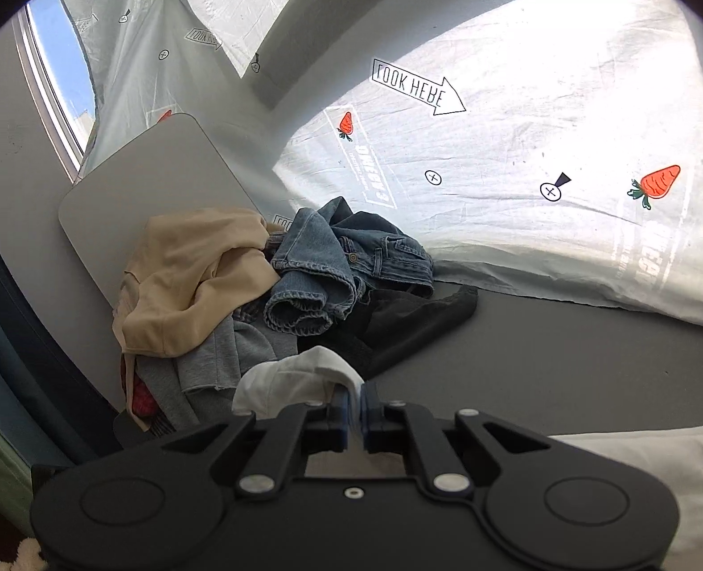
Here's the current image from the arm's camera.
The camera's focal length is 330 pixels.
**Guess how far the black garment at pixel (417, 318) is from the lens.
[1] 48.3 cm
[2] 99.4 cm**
1

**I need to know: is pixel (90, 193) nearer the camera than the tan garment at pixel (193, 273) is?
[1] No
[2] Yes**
1

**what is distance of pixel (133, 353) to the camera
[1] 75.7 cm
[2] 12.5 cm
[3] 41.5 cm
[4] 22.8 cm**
3

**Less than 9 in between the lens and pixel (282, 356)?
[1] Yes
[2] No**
2

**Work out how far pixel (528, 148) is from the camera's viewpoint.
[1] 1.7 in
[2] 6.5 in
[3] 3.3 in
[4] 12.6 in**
4

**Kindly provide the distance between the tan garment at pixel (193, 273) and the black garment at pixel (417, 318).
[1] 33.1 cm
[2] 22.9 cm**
1

